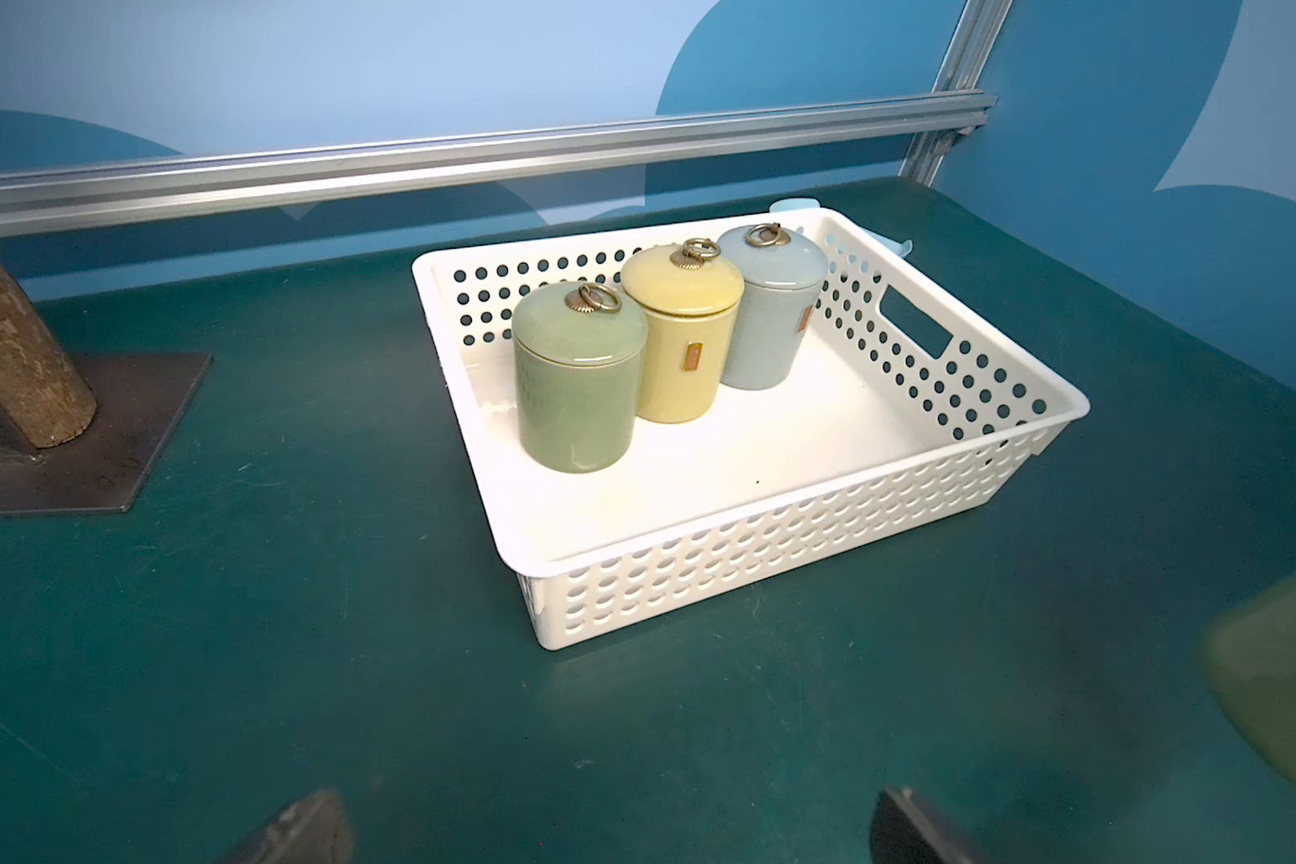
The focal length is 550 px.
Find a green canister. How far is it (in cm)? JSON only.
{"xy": [581, 331], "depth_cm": 29.9}
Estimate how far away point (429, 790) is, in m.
0.23
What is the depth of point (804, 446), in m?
0.38
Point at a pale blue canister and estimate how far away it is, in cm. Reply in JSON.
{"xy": [781, 262], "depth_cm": 35.7}
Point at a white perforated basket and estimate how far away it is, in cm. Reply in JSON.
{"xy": [683, 535], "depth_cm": 24.0}
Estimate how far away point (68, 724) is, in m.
0.24
